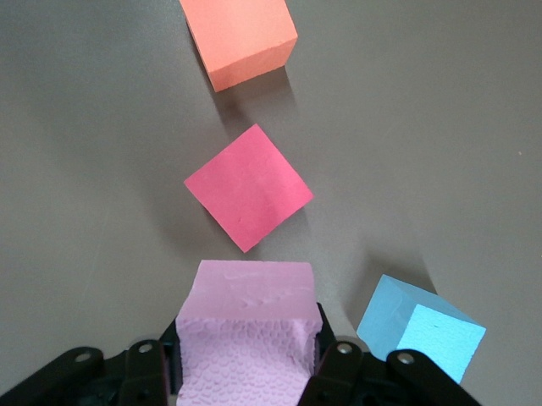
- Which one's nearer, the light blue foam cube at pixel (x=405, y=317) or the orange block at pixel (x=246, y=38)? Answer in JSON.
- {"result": "orange block"}
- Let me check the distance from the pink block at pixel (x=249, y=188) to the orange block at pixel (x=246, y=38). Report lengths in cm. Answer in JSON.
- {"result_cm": 9.1}
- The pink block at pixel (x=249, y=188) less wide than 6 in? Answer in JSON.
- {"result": true}
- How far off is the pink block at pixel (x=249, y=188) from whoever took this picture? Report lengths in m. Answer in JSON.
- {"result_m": 0.210}
